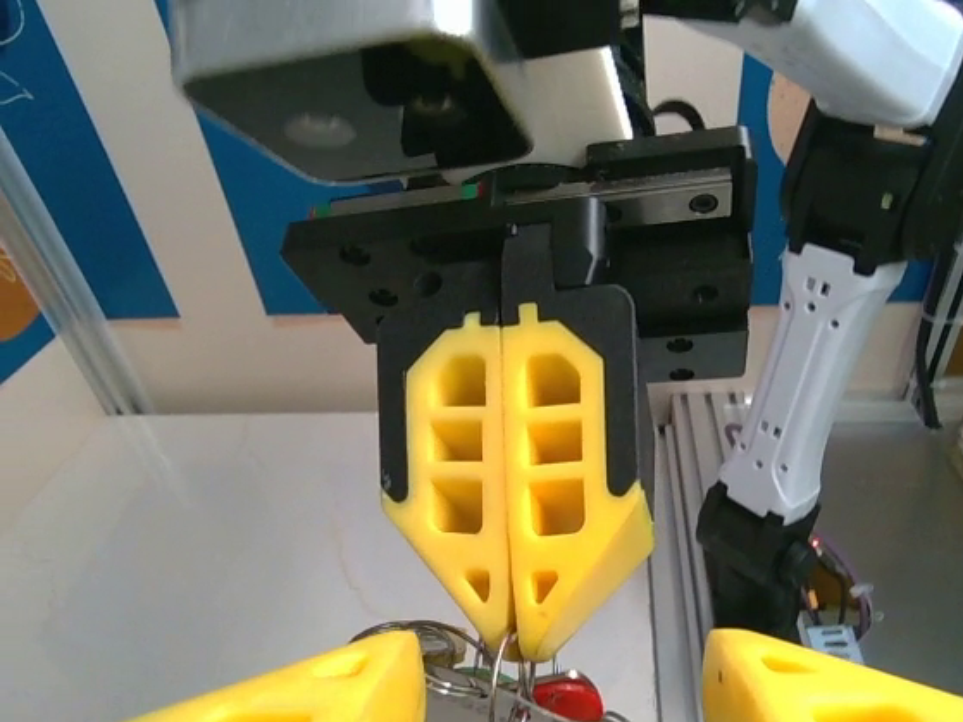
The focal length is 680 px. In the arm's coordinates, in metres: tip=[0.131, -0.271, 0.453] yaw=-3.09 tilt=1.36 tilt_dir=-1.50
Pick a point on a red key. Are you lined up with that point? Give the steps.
Red key: pixel (569, 697)
Spot straight below the gripper: below the image
Offset right in the image ≈ -0.002 m
Offset up in the image ≈ 0.019 m
Image right, in the arm's axes = (cos(yaw), sin(yaw)) = (cos(-3.09), sin(-3.09)) = (-0.999, -0.052)
Image up, in the arm's axes = (-sin(yaw), cos(yaw)) = (0.052, -0.999)
Move = offset right × image right + offset up × image up = -0.002 × (-0.999, -0.052) + 0.019 × (0.052, -0.999) = (0.003, -0.019) m
Target = tip + move = (0.131, -0.271) + (0.003, -0.019) = (0.134, -0.290) m
Length of the move = √(0.003² + (-0.019)²) = 0.019 m
Lined up (within 0.02 m)? 0.019 < 0.02, so yes
